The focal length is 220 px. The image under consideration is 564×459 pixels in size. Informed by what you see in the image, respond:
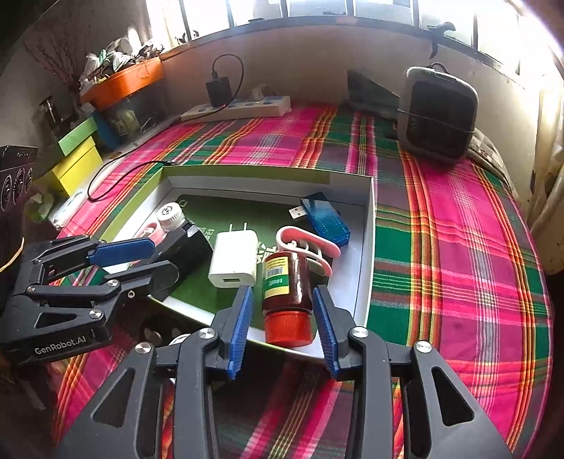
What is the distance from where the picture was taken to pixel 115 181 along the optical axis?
1.047 ft

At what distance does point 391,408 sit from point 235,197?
222 millimetres

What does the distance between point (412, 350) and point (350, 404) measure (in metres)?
0.07

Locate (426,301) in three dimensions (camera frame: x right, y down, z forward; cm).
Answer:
(11.1, 4.8, 13.2)

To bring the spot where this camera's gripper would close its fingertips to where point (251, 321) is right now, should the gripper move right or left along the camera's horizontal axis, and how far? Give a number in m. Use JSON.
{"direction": "left", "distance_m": 0.022}

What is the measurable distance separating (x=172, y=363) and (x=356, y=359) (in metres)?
0.07

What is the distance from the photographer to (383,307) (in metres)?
0.14

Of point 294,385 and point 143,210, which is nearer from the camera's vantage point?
point 294,385

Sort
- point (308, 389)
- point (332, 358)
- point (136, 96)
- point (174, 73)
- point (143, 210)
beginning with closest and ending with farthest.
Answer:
point (332, 358) → point (308, 389) → point (143, 210) → point (136, 96) → point (174, 73)

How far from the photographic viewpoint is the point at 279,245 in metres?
0.16

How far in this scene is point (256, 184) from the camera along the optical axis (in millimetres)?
213

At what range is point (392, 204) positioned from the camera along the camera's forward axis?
198mm

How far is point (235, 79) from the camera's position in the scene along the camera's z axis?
42.6 cm

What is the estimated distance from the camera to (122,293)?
0.10m

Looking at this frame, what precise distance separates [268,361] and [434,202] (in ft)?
0.74

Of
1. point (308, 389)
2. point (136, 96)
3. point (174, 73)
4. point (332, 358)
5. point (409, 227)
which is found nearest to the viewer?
point (332, 358)

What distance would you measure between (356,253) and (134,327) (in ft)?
0.65

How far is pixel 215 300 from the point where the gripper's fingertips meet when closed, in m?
0.06

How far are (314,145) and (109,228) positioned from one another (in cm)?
27.9

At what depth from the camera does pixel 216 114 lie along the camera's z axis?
15.93 inches

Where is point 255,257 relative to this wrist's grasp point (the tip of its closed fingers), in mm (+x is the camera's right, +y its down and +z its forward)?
(-20, -22, 27)

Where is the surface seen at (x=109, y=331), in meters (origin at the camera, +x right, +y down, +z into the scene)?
(-0.090, 0.049, 0.080)

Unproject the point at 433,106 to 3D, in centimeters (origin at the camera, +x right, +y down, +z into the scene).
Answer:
(19.9, -17.0, 19.0)

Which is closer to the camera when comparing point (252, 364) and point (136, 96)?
point (252, 364)

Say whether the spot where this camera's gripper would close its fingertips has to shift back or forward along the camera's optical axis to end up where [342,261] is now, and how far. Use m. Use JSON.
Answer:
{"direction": "forward", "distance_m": 0.034}

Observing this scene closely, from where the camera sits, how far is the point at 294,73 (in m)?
0.38

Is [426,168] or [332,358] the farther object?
[426,168]
